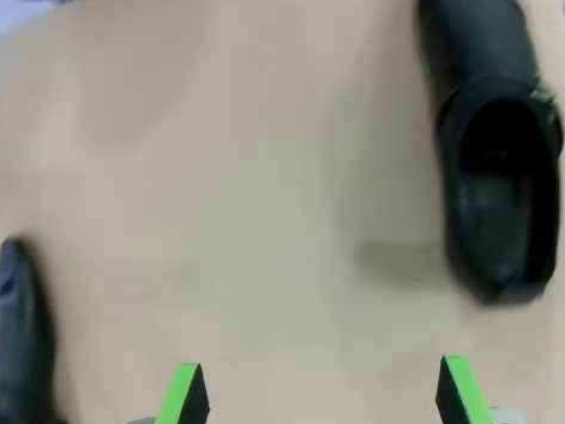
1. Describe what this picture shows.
A blurry view from above shows a black shoe at the upper right and another dark, shoe-like item at the left edge, both on a plain beige surface, with green-marked gripper fingertips at the bottom.
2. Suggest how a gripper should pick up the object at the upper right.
Pinch the rim of its opening.
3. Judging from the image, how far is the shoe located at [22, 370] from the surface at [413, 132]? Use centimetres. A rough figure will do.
41
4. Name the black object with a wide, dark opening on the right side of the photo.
It is a black shoe.
